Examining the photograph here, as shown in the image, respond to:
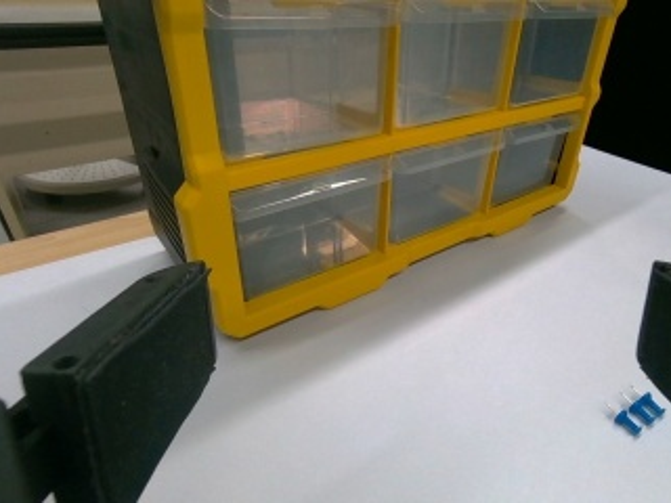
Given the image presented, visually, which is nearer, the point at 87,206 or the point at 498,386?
the point at 498,386

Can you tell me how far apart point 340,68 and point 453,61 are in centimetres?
9.9

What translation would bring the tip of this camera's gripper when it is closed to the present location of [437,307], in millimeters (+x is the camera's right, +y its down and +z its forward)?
(58, 35, 228)

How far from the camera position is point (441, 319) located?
0.328m

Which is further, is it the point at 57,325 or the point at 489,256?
the point at 489,256

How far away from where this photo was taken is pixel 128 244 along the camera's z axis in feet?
1.372

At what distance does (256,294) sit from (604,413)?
0.230 meters

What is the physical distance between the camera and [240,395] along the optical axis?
0.900ft

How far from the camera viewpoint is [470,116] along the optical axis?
13.81 inches

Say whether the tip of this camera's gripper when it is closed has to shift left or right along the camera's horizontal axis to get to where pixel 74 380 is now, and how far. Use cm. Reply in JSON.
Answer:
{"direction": "left", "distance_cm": 5.2}

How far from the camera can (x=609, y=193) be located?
50.9 centimetres

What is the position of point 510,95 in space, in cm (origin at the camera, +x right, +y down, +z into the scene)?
(14.5, -12.9, 36.5)

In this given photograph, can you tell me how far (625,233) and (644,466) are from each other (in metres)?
0.277

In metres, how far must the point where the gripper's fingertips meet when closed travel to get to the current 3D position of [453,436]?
0.170

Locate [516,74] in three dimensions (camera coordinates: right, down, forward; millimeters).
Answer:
(148, -145, 359)

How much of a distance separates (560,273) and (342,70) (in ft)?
0.826

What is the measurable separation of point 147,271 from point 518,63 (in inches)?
13.53

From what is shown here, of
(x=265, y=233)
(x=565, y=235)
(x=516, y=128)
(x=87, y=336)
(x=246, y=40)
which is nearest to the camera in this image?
(x=87, y=336)

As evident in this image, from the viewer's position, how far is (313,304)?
1.071ft

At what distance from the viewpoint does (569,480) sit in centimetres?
22.2

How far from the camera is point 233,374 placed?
0.948 feet

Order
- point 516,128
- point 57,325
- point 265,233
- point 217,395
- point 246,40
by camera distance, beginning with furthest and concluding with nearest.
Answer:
point 516,128 > point 57,325 > point 265,233 > point 217,395 > point 246,40

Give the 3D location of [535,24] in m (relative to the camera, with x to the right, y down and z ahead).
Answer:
(0.157, -0.179, 0.343)

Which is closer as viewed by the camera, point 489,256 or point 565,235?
point 489,256

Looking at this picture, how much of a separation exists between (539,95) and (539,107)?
11 mm

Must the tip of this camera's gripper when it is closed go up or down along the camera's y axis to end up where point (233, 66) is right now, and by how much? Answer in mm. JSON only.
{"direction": "up", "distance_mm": 101}

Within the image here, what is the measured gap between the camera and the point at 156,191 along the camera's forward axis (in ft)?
1.084
